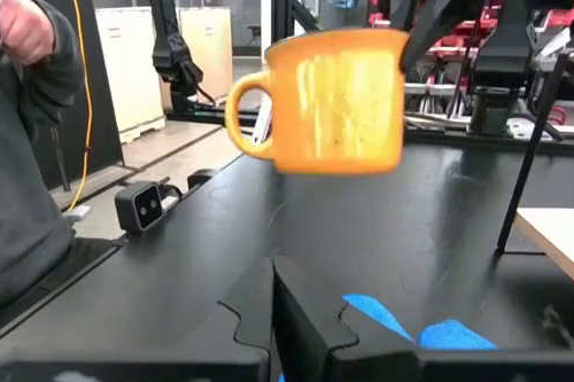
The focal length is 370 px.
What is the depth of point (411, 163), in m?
0.554
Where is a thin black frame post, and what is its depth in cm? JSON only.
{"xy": [547, 98], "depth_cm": 28.3}
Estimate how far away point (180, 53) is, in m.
0.759
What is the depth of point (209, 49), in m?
3.544
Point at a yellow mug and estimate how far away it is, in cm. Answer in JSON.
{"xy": [332, 82], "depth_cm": 25.7}
